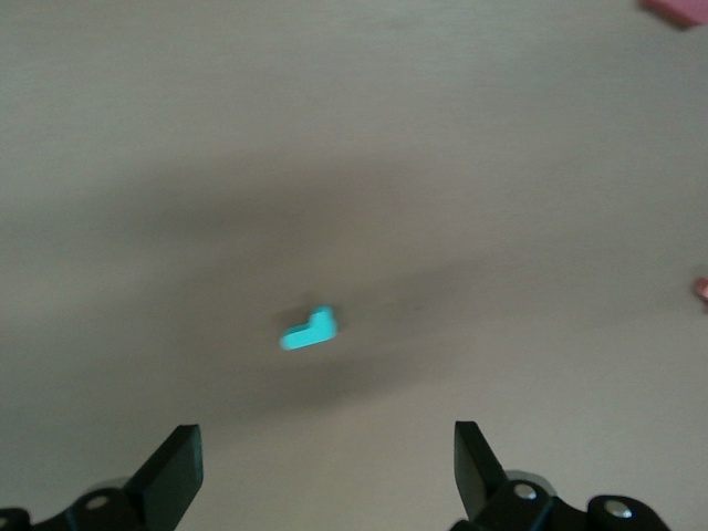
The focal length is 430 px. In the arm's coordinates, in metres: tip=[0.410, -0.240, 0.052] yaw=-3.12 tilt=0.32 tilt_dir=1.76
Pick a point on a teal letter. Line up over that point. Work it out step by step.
Teal letter: at (311, 331)
Going straight down, the gripper lands at: (330, 342)
Gap right in the image ≈ -0.009 m
Gap up in the image ≈ 0.011 m
Image right, in the arm's axes = (cos(yaw), sin(yaw)) = (cos(-3.12), sin(-3.12)) = (-1.000, -0.022)
Image up, in the arm's axes = (-sin(yaw), cos(yaw)) = (0.022, -1.000)
Move = gap right · image right + gap up · image up = -0.009 · (-1.000, -0.022) + 0.011 · (0.022, -1.000) = (0.009, -0.011) m
Goal = tip + move = (0.410, -0.240) + (0.009, -0.011) = (0.419, -0.251) m
Length of the move = √(0.009² + (-0.011)²) = 0.014 m
Lined up before moving (within 0.02 m)? 0.014 < 0.02, so yes
